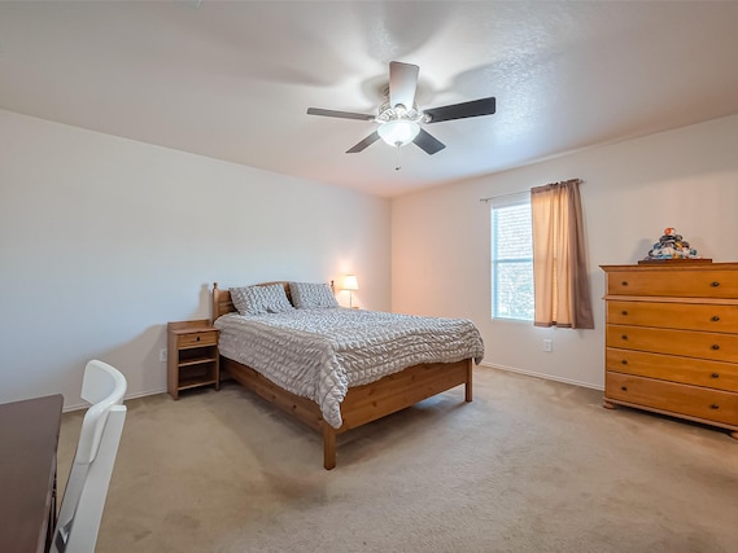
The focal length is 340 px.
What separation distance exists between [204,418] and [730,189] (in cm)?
483

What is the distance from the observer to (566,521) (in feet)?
5.69

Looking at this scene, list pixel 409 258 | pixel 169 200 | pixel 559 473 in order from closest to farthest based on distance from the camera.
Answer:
pixel 559 473, pixel 169 200, pixel 409 258

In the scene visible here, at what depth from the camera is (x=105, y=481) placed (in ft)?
2.35

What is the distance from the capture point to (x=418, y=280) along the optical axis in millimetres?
5353

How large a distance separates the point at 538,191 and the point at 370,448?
3319 mm

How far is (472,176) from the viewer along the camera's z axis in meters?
4.60

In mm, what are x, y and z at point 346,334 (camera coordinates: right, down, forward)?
(-163, 420, 2481)

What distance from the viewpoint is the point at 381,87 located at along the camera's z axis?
2400mm

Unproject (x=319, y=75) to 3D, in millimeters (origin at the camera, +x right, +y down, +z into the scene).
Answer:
(-327, -1321, 2252)

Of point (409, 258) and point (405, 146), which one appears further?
point (409, 258)

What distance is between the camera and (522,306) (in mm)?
4269

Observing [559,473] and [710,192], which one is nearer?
[559,473]

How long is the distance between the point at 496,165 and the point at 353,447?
343cm

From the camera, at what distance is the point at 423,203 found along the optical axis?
5.28 meters

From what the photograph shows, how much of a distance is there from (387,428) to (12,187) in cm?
365

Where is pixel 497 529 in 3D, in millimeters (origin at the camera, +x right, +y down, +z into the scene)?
(614, 1216, 1677)

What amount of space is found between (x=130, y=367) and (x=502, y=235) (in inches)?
174

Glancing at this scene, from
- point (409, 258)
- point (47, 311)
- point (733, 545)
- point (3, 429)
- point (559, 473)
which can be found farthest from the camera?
point (409, 258)

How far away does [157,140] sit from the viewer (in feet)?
10.9

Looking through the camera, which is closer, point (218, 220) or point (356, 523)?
point (356, 523)

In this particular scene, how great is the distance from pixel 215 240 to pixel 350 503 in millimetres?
3080

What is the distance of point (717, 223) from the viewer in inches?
120
